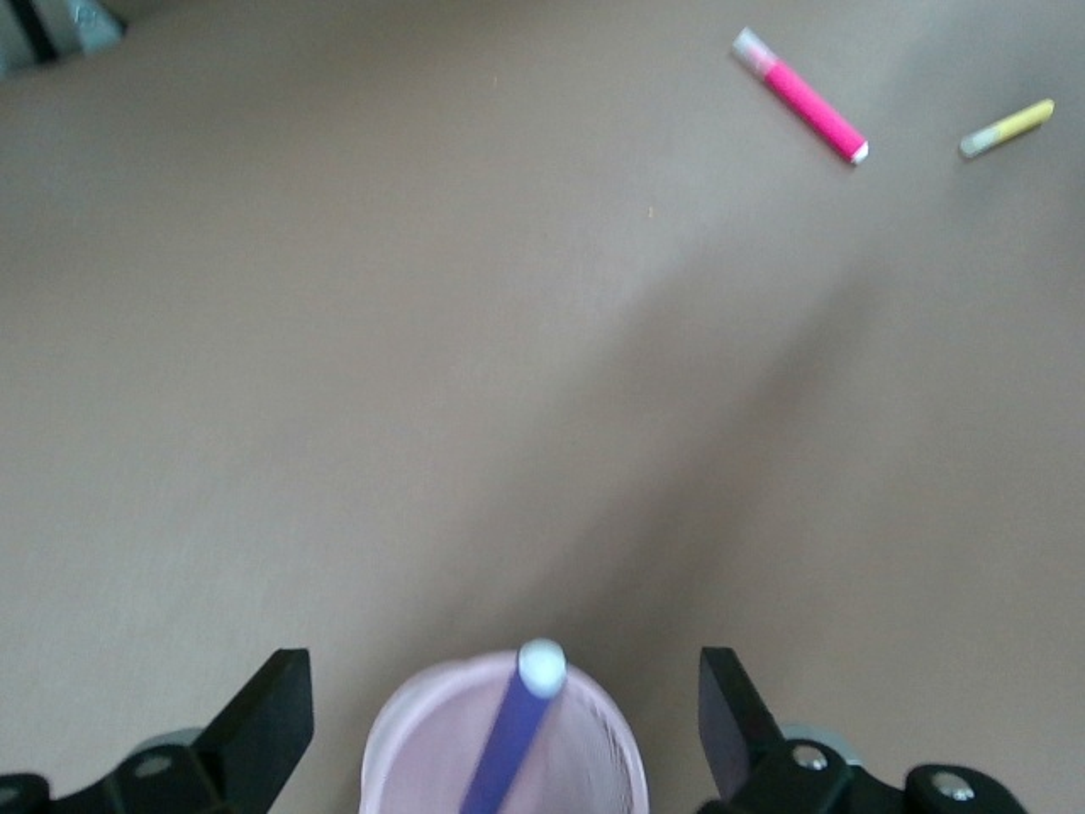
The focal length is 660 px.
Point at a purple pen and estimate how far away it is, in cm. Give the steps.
Position in the image: (507, 748)
Opposite edges: (493, 723), (535, 738)
Size in the image = √((535 - 493)² + (738 - 723)²) = 45 px
True size ≈ 1.4 cm
Distance from the camera = focal length · true size / size in the image = 660 · 1.4 / 45 = 20.5 cm
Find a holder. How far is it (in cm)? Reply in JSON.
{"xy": [422, 752], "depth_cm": 26.7}
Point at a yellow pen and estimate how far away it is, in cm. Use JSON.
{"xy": [1006, 128], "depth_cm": 57.5}
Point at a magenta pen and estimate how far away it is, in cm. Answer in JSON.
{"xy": [811, 105], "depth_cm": 51.1}
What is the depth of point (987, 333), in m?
0.49
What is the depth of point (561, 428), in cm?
35.9
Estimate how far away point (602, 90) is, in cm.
45.5
